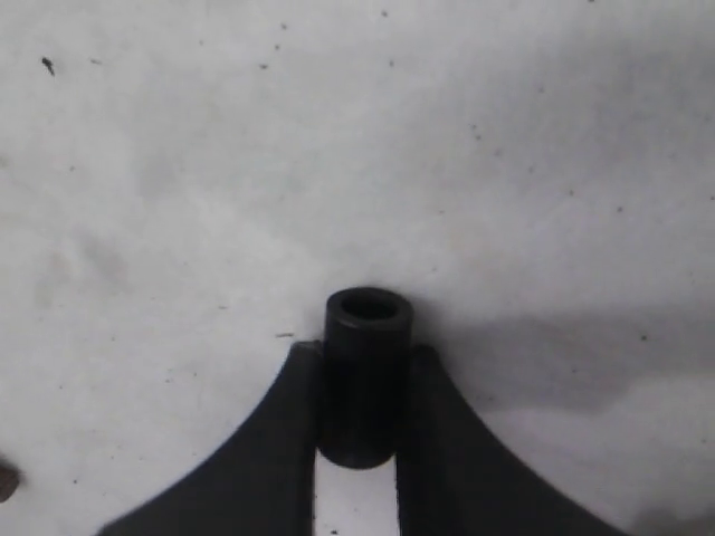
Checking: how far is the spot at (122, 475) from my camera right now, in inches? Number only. 6.0
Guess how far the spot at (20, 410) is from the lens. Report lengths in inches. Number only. 6.0
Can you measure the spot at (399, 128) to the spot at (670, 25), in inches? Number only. 1.9
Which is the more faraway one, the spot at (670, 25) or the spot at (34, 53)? spot at (34, 53)
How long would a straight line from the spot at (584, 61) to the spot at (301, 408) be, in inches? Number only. 3.0
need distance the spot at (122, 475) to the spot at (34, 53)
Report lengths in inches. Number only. 4.3
